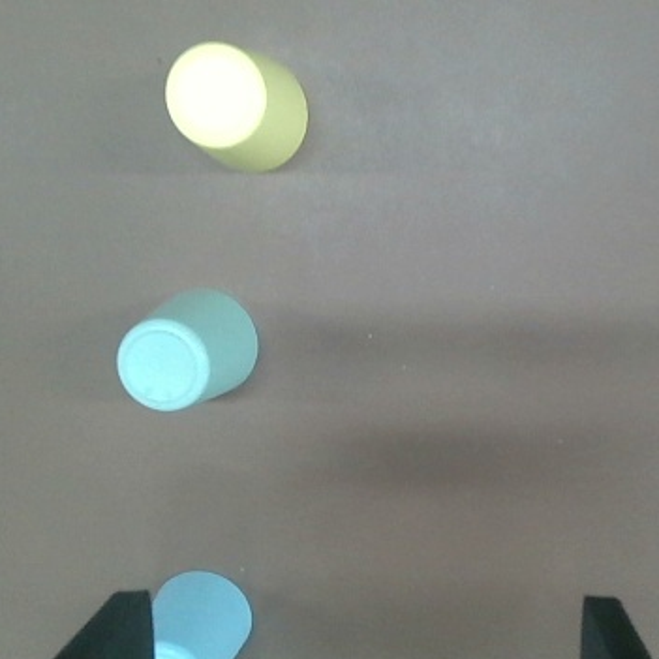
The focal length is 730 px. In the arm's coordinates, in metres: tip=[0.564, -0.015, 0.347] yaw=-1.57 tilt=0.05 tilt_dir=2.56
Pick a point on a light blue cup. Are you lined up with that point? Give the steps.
Light blue cup: pixel (196, 346)
Where the gripper would land: (417, 354)
Error right in the picture ≈ -0.127 m
Error up in the picture ≈ 0.020 m
Picture right, in the arm's axes = (cos(yaw), sin(yaw)) = (cos(-1.57), sin(-1.57)) = (0.001, -1.000)
Picture up, in the arm's axes = (-sin(yaw), cos(yaw)) = (1.000, 0.001)
Move = error right × picture right + error up × picture up = -0.127 × (0.001, -1.000) + 0.020 × (1.000, 0.001) = (0.020, 0.127) m
New position = tip + move = (0.564, -0.015) + (0.020, 0.127) = (0.584, 0.112) m
Length of the move = √(0.020² + 0.127²) = 0.129 m
Lined up (within 0.02 m)? 0.129 ≥ 0.02, so no
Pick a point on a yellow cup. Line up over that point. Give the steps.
Yellow cup: pixel (233, 100)
Where the gripper would land: (417, 354)
Error right in the picture ≈ -0.098 m
Error up in the picture ≈ 0.158 m
Picture right, in the arm's axes = (cos(yaw), sin(yaw)) = (cos(-1.57), sin(-1.57)) = (0.001, -1.000)
Picture up, in the arm's axes = (-sin(yaw), cos(yaw)) = (1.000, 0.001)
Move = error right × picture right + error up × picture up = -0.098 × (0.001, -1.000) + 0.158 × (1.000, 0.001) = (0.158, 0.098) m
New position = tip + move = (0.564, -0.015) + (0.158, 0.098) = (0.722, 0.083) m
Length of the move = √(0.158² + 0.098²) = 0.186 m
Lined up before the move (within 0.02 m)? 0.186 ≥ 0.02, so no
